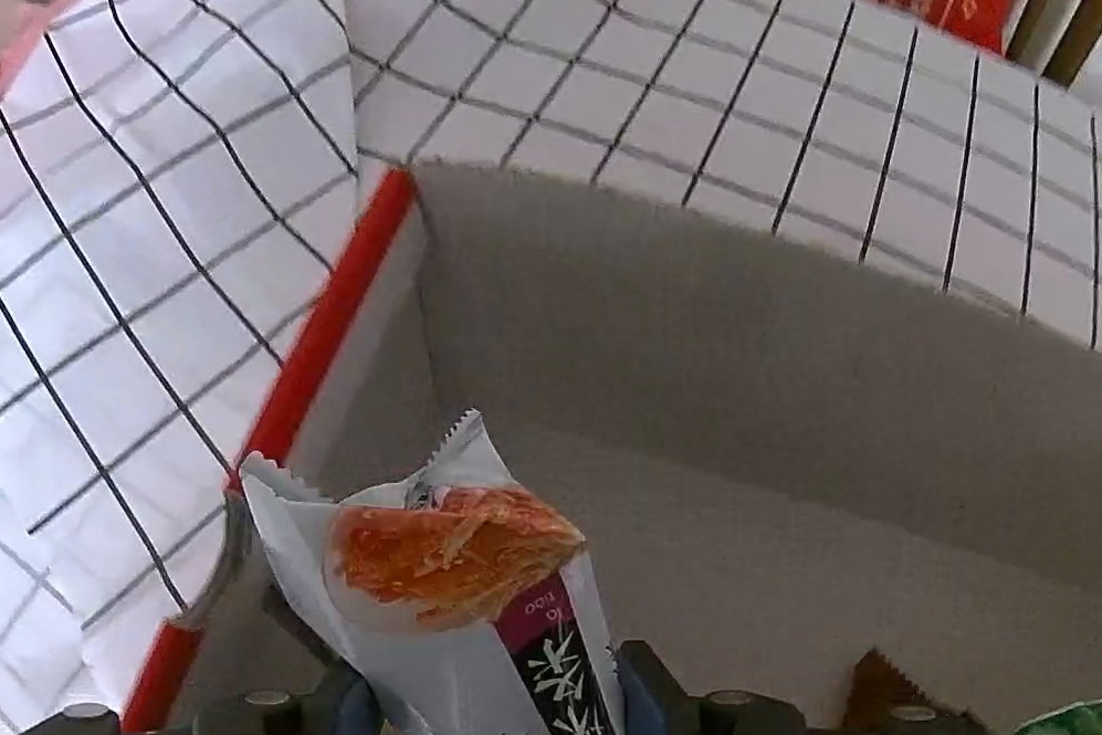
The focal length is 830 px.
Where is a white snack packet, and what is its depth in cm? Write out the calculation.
Position in the image: (453, 589)
Edges: (388, 718), (589, 563)
Size in pixels = sqrt((589 - 388)^2 + (718 - 563)^2) = 254 px
Actual size: about 4.0 cm
Distance from the camera = focal length * actual size / size in pixels = 830 * 4.0 / 254 = 13.1 cm
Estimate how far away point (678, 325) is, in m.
0.209
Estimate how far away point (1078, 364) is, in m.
0.165
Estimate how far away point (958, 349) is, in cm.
17.9
